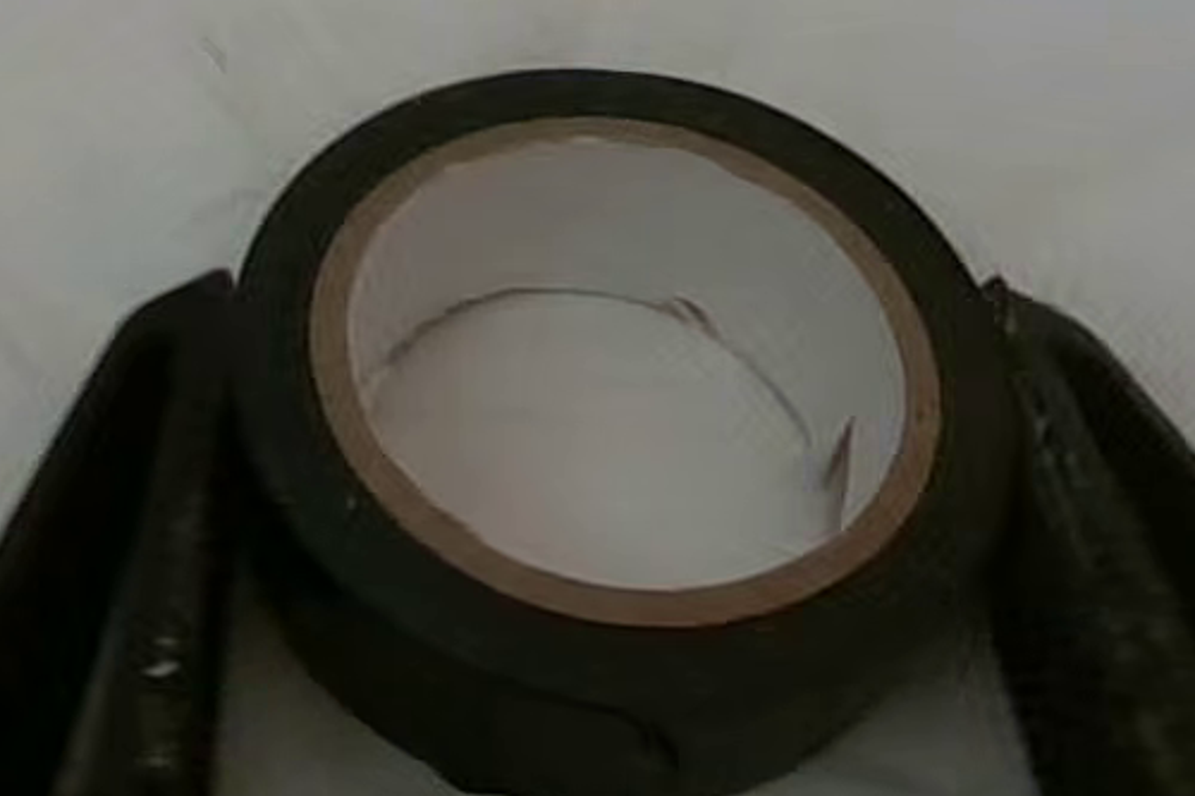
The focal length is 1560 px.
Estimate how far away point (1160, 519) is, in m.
0.09
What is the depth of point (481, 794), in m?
0.11
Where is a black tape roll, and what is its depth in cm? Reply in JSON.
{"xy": [577, 692], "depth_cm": 9.0}
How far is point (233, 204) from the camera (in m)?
0.13
